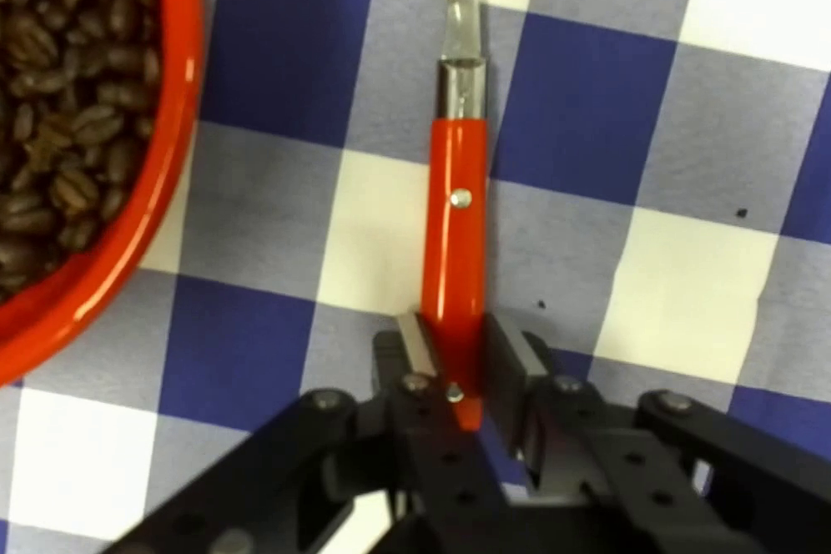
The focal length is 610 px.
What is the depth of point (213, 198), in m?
0.170
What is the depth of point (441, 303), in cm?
16.1
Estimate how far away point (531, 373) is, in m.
0.133
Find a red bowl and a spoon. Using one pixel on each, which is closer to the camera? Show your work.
Red bowl: pixel (179, 113), depth ≈ 11.5 cm
Spoon: pixel (455, 239), depth ≈ 15.8 cm
Depths: 11.5 < 15.8
Closer to the camera: red bowl
